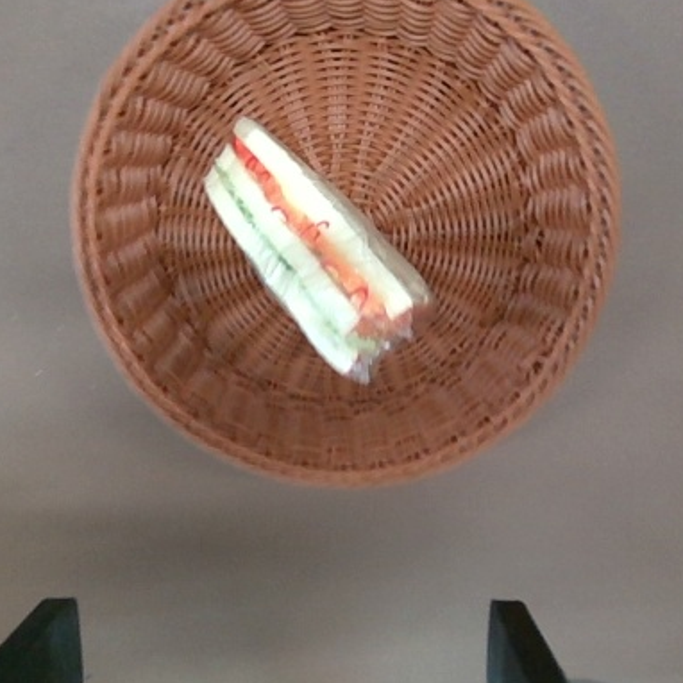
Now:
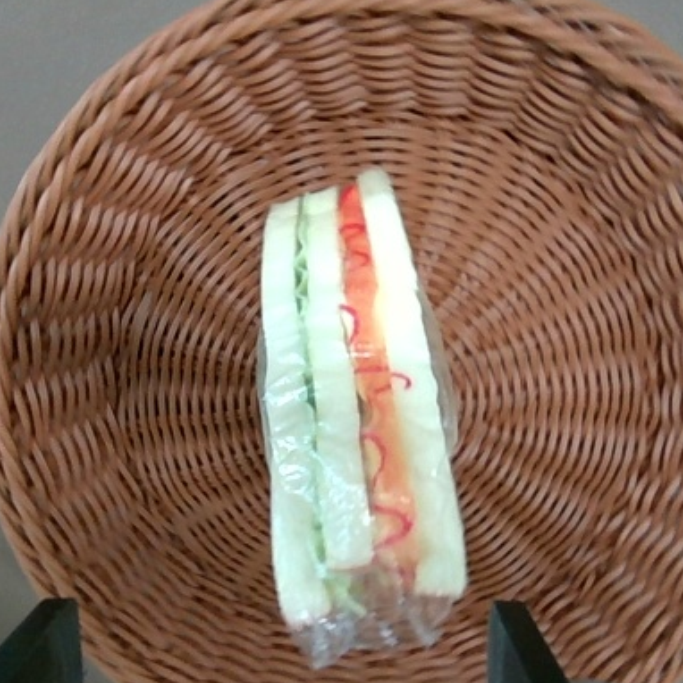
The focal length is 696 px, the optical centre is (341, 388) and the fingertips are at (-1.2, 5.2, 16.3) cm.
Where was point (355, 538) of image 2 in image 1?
[346, 314]
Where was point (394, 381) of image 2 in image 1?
[319, 228]
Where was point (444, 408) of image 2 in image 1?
[353, 223]
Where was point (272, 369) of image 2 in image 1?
[260, 265]
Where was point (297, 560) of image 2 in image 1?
[326, 343]
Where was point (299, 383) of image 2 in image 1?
[277, 262]
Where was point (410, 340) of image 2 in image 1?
[316, 204]
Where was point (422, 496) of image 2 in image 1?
[365, 272]
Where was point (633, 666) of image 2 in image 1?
[566, 319]
